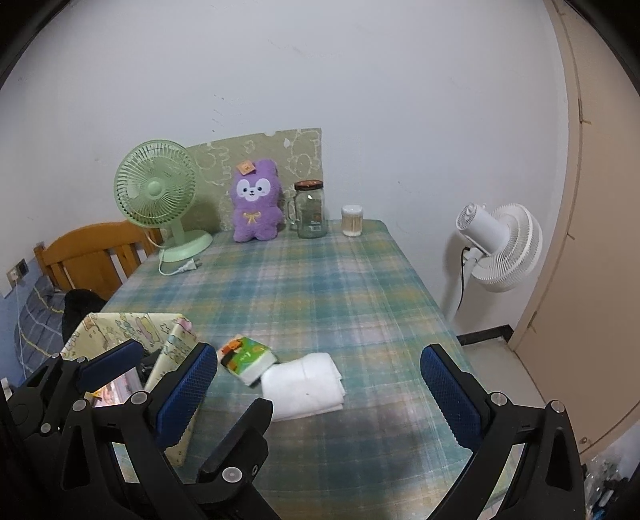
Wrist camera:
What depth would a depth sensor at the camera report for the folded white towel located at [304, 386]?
25.5 centimetres

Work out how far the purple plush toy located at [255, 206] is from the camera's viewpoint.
60.1 centimetres

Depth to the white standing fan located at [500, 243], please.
56.5 centimetres

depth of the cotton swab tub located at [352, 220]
61.2 centimetres

